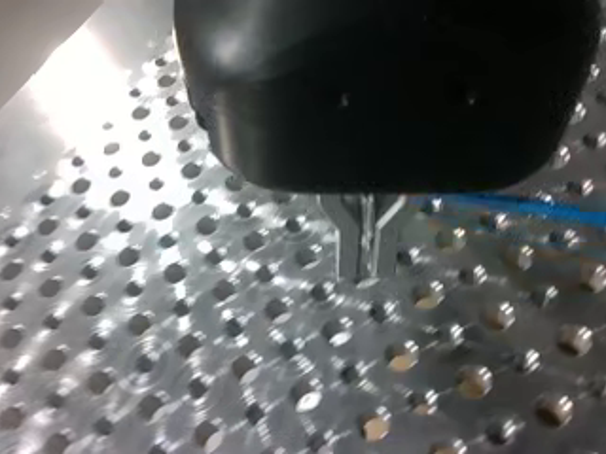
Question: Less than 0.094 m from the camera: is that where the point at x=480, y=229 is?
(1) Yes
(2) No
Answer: (2)

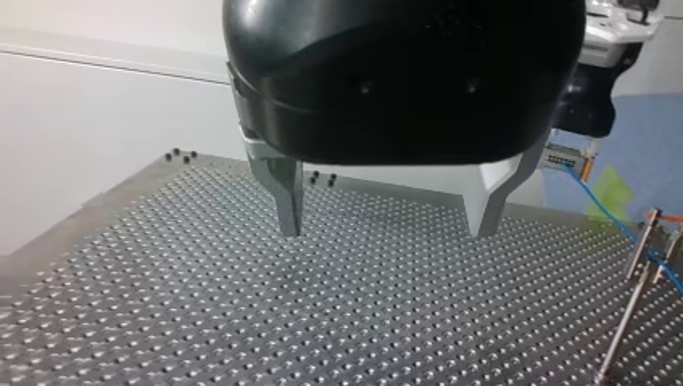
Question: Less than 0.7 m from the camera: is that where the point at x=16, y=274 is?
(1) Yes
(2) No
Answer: (1)

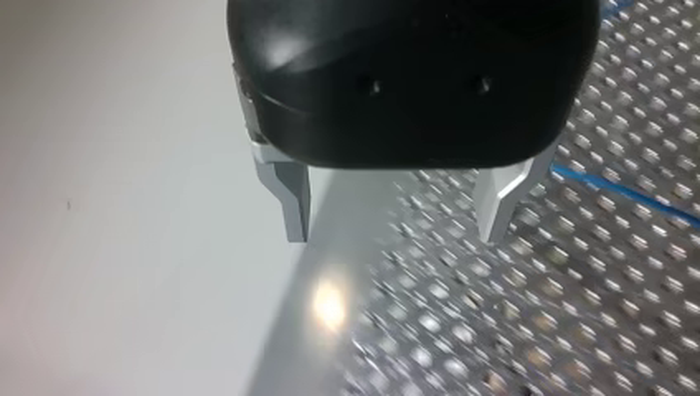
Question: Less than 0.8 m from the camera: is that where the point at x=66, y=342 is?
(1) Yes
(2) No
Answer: (1)

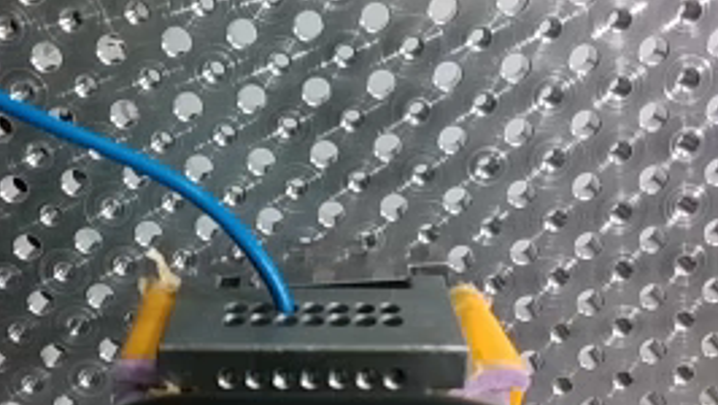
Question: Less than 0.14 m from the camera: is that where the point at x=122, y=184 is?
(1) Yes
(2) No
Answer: (2)

